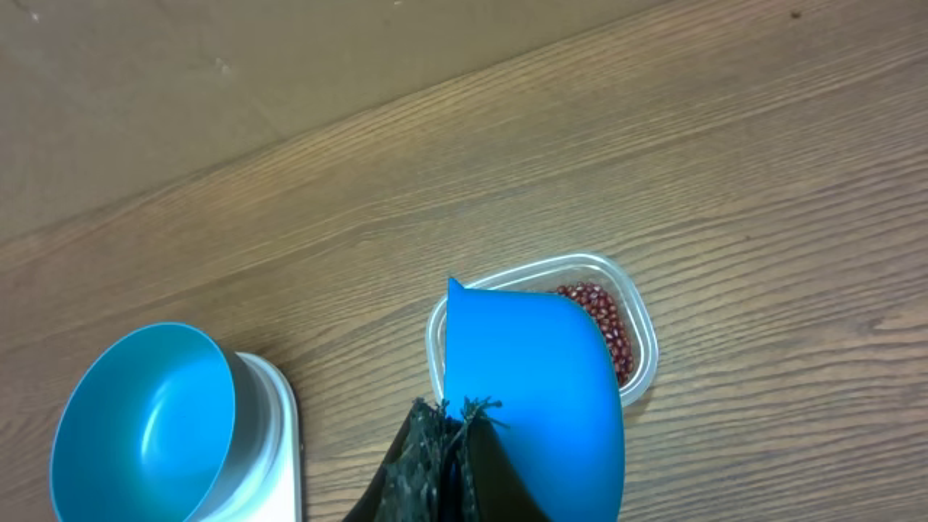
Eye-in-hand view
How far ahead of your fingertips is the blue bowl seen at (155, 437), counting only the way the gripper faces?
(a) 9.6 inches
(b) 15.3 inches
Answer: (a)
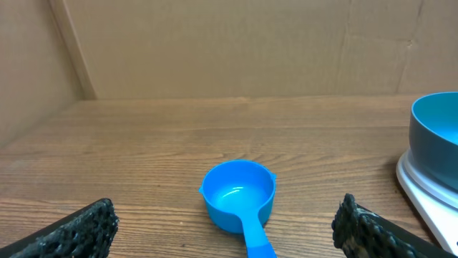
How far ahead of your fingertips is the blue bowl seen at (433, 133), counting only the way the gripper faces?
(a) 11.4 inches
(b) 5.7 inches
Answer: (b)
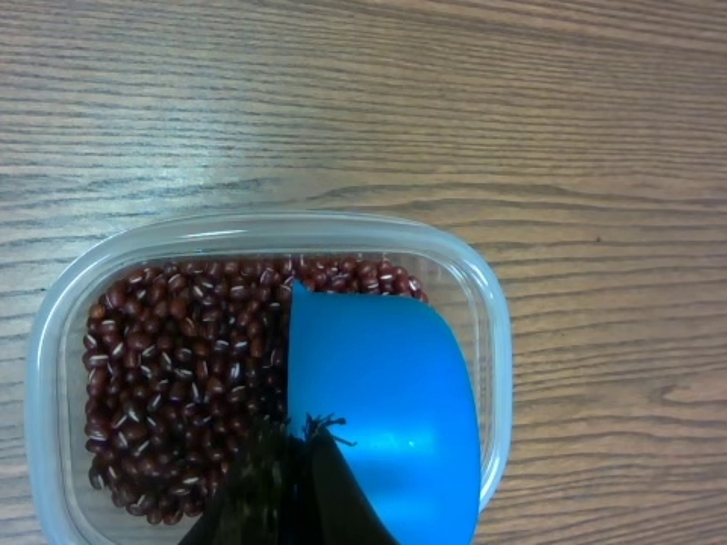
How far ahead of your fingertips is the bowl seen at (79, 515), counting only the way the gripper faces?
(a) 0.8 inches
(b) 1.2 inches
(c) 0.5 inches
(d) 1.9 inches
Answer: (b)
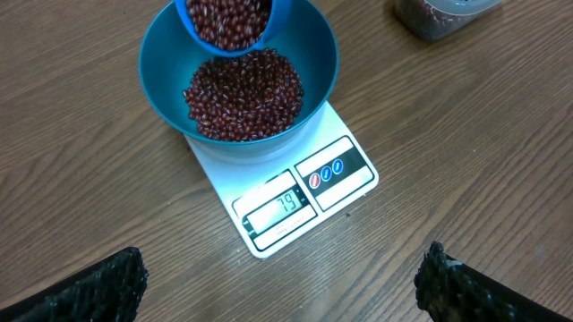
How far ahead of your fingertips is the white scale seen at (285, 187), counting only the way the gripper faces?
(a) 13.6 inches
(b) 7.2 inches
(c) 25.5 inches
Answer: (b)
